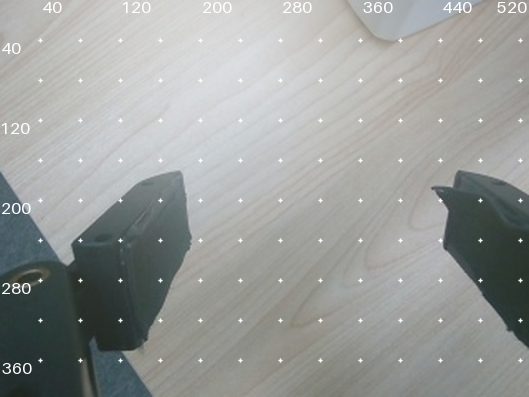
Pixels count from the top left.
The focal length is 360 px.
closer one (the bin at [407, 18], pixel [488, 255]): pixel [488, 255]
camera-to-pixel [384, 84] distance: 19 centimetres
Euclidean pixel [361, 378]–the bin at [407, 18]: 18 centimetres
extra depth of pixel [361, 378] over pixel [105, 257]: 10 centimetres
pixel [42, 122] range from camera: 20 centimetres
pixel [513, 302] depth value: 7 centimetres
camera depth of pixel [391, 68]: 20 centimetres
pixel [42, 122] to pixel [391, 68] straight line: 19 centimetres
